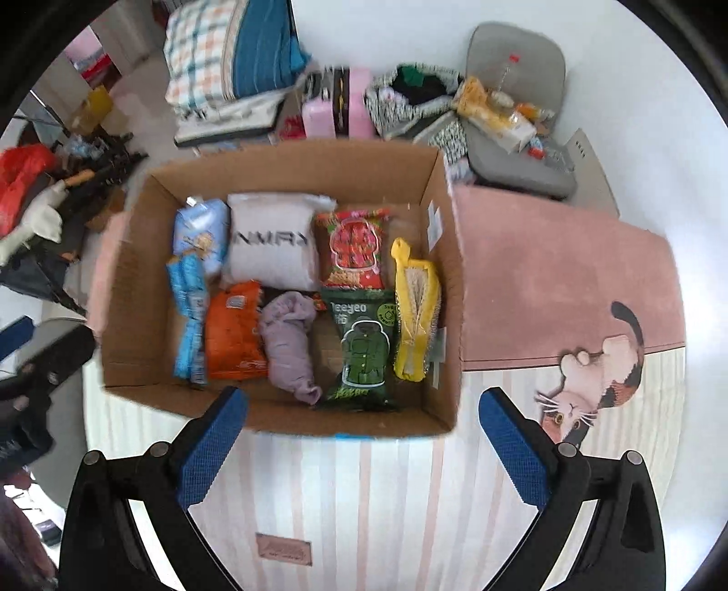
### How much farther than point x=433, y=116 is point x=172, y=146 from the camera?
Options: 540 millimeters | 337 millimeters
540 millimeters

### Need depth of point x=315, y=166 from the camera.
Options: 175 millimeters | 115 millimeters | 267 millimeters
267 millimeters

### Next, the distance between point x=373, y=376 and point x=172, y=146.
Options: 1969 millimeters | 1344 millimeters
1969 millimeters

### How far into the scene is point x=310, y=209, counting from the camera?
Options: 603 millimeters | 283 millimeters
283 millimeters

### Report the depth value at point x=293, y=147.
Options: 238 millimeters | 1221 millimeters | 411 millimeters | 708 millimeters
238 millimeters

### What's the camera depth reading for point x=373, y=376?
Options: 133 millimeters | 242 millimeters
242 millimeters

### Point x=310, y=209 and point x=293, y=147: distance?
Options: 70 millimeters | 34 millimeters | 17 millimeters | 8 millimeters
70 millimeters

